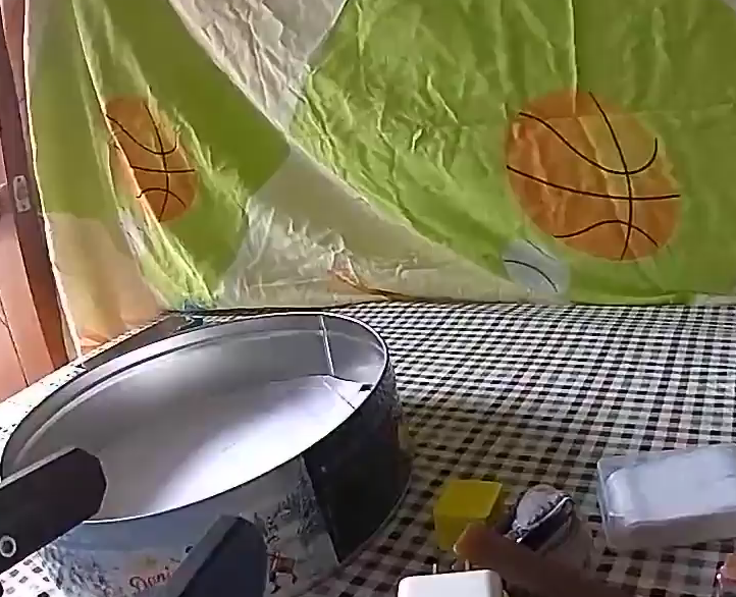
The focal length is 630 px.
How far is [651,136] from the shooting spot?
0.481 metres

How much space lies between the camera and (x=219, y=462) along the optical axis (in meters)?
0.405

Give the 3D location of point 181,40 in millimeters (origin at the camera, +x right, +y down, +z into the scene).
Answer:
(-233, -301, 677)

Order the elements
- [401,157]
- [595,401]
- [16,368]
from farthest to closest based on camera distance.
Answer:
[16,368]
[401,157]
[595,401]

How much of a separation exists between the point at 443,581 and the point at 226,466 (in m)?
0.229

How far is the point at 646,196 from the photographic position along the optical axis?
501 millimetres

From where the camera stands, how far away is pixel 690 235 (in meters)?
0.496

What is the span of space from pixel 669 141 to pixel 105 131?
665 millimetres

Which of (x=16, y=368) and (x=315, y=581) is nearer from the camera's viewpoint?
(x=315, y=581)

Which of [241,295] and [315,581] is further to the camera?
[241,295]

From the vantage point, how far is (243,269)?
2.400 ft

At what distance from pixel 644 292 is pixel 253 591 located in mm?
524

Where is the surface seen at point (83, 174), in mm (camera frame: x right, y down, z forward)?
(-404, -172, 799)

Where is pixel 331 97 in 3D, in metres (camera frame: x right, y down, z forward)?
(-0.042, -0.199, 0.604)

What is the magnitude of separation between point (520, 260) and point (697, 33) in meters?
0.273

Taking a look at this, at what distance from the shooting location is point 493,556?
21.6cm

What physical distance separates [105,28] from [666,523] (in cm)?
79.7

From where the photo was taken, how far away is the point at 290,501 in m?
0.270

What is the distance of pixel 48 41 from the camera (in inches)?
29.15

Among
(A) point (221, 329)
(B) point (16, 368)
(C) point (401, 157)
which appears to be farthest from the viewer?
(B) point (16, 368)

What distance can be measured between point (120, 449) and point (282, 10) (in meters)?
0.438

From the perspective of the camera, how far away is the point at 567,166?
525 millimetres

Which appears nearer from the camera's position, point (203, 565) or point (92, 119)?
point (203, 565)
